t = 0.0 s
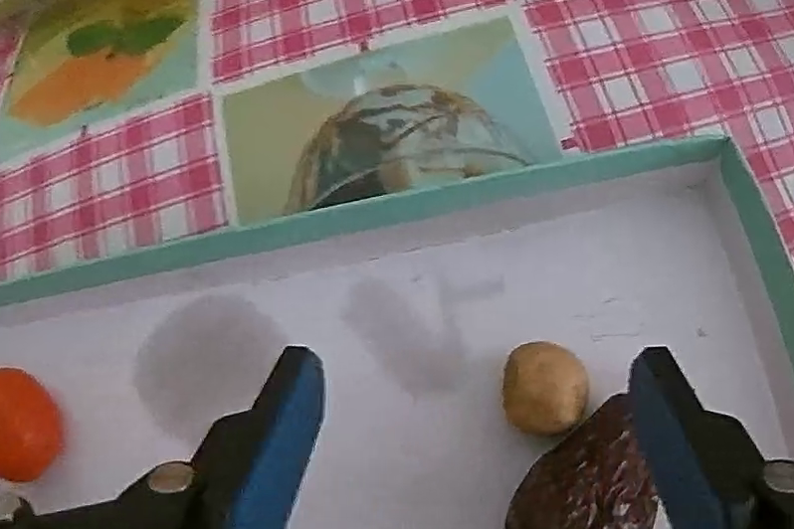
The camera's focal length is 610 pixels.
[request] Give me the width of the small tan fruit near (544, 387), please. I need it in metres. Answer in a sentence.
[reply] The span of the small tan fruit near (544, 387) from edge to edge is 0.024 metres.
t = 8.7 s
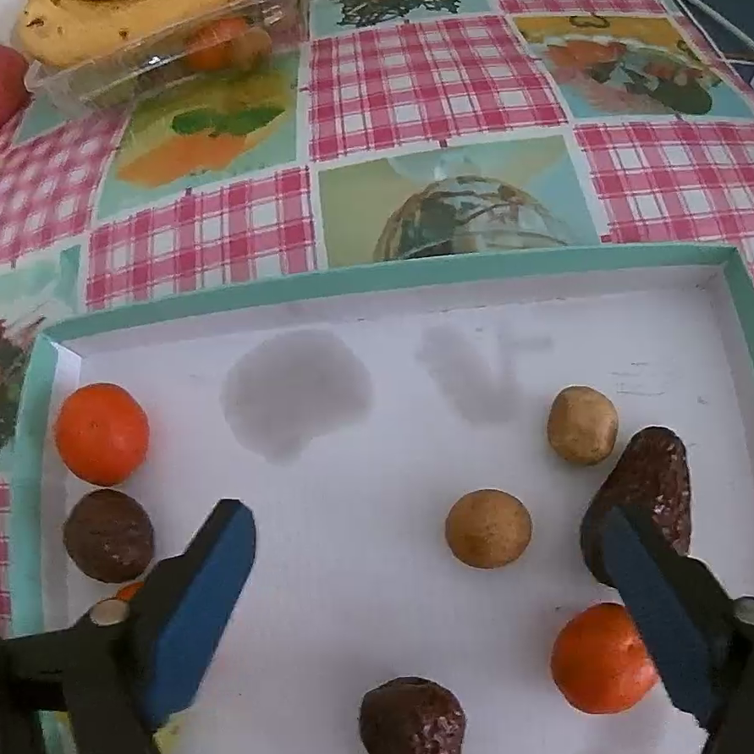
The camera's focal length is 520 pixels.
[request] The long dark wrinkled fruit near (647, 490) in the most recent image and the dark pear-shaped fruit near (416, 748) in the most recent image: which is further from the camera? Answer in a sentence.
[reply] When the long dark wrinkled fruit near (647, 490) in the most recent image and the dark pear-shaped fruit near (416, 748) in the most recent image are compared by camera distance, the farther is the long dark wrinkled fruit.
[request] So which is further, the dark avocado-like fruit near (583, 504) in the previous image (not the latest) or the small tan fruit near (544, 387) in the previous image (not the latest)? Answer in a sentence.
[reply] Of the dark avocado-like fruit near (583, 504) in the previous image (not the latest) and the small tan fruit near (544, 387) in the previous image (not the latest), the more distant from the viewpoint is the small tan fruit.
